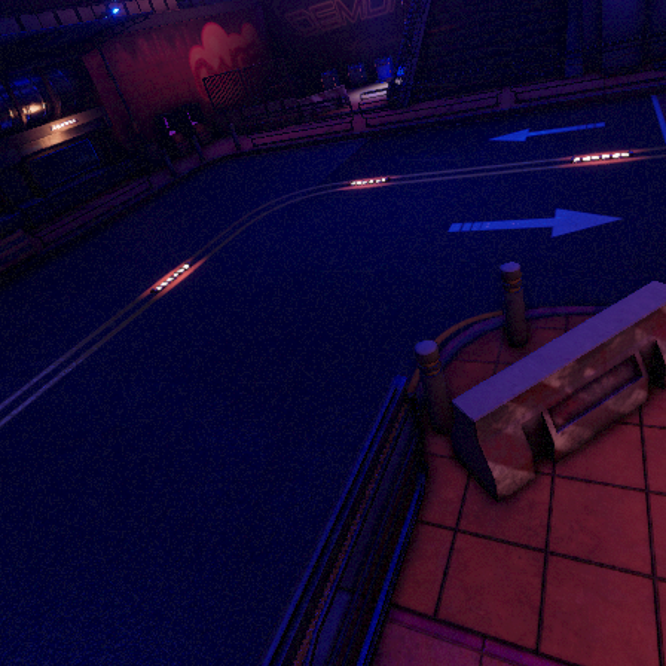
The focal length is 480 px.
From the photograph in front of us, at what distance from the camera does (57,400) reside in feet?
25.9

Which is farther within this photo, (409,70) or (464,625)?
(409,70)

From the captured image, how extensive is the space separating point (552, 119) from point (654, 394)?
36.7ft

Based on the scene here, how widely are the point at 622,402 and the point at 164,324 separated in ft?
24.6

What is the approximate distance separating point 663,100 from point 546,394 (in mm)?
12402

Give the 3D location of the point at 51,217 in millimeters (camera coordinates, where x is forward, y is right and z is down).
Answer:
(18339, -10738, -4497)

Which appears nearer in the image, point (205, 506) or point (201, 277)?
point (205, 506)

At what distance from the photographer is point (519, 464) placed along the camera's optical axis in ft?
13.3

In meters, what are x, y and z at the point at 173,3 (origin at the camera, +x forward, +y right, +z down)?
(22.33, -7.86, -16.28)

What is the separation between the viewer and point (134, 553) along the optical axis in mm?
5119

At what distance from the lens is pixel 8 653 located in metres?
4.67

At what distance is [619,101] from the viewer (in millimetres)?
12627

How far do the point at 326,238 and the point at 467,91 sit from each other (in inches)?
467

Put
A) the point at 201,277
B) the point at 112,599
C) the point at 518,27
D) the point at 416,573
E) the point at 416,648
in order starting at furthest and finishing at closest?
the point at 518,27 → the point at 201,277 → the point at 112,599 → the point at 416,573 → the point at 416,648

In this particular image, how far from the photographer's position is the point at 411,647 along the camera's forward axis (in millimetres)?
3547

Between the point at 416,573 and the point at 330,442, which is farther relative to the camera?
the point at 330,442

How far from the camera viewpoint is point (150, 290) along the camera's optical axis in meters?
10.3

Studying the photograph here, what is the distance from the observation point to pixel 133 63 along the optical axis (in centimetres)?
2058

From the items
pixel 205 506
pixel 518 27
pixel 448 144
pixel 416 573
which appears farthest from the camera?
pixel 518 27

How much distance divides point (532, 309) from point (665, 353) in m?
1.85

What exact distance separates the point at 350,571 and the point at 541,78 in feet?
60.2

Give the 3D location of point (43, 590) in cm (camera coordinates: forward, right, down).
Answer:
(509, -283, 250)

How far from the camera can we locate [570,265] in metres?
6.98
